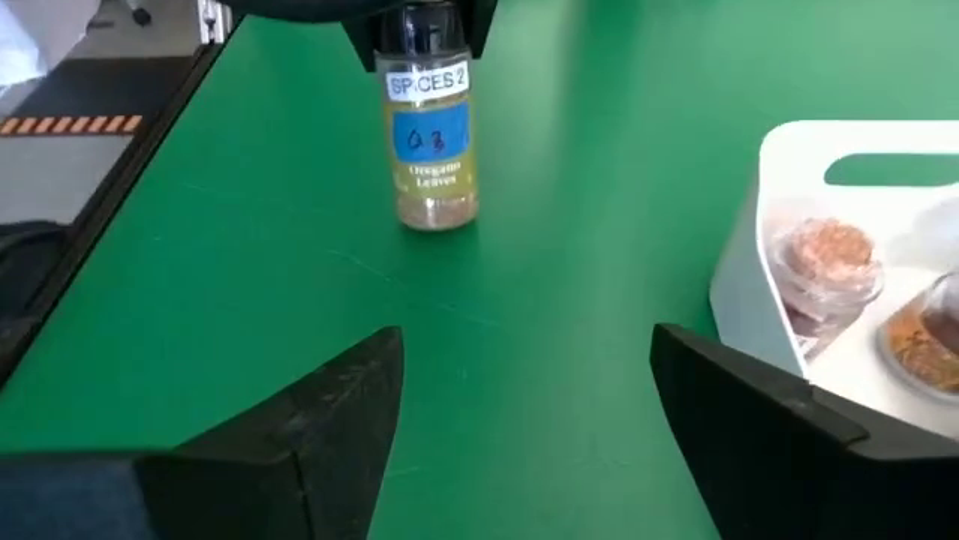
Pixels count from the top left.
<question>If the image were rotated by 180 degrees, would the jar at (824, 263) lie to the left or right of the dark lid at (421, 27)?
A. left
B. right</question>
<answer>A.</answer>
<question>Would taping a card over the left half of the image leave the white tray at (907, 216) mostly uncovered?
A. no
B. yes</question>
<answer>B.</answer>
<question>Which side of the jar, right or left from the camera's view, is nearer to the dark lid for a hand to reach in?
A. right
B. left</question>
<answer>B.</answer>
